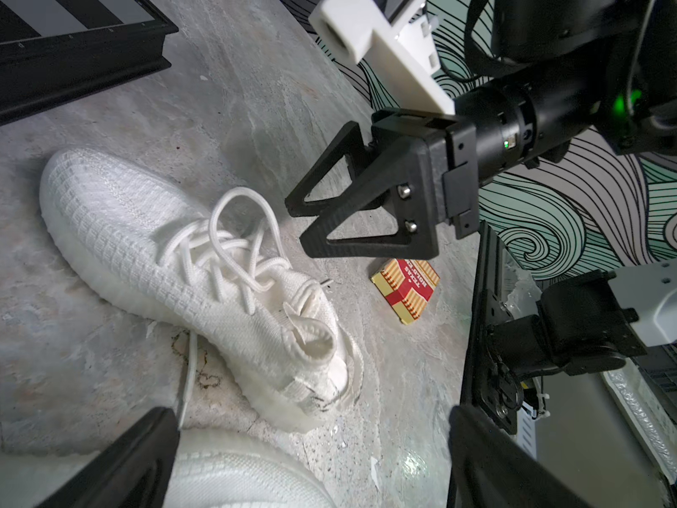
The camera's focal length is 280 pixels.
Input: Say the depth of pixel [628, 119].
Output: around 18.8 cm
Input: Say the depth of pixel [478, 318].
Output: around 44.8 cm
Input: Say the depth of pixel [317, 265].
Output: around 29.7 cm
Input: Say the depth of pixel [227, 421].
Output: around 18.2 cm
